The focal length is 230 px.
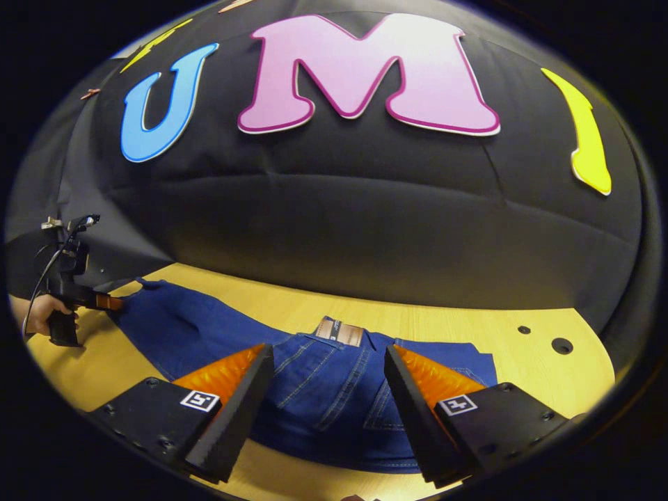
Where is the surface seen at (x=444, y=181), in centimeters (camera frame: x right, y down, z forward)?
(15.1, -10.7, 26.2)

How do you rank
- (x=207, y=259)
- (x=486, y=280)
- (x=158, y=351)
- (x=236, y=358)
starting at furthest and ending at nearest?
(x=207, y=259) > (x=486, y=280) > (x=158, y=351) > (x=236, y=358)

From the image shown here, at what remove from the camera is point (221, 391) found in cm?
7.5

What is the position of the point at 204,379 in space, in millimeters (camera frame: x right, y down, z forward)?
(-67, 76, 82)

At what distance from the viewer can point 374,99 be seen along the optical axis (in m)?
0.225

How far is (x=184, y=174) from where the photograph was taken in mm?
352

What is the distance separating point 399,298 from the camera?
409mm

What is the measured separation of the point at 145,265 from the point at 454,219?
833 mm

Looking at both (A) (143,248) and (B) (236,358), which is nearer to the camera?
(B) (236,358)

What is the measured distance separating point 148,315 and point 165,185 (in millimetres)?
321

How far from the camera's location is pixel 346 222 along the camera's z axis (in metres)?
0.342

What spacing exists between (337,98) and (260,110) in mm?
116

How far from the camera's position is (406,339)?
1.052 feet

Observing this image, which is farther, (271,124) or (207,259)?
(207,259)

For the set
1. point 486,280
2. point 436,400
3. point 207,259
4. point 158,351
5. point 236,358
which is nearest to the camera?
point 436,400

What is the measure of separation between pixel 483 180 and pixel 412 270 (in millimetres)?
202

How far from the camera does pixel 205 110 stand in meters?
0.267

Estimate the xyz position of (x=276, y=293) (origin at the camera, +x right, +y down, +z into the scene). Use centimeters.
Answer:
(-12.4, 10.6, 46.0)

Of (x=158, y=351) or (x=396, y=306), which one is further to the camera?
(x=396, y=306)

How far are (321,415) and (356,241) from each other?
0.286 metres

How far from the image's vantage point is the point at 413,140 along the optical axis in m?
0.244

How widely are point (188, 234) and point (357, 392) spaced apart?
0.516 metres

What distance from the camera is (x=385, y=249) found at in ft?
1.148
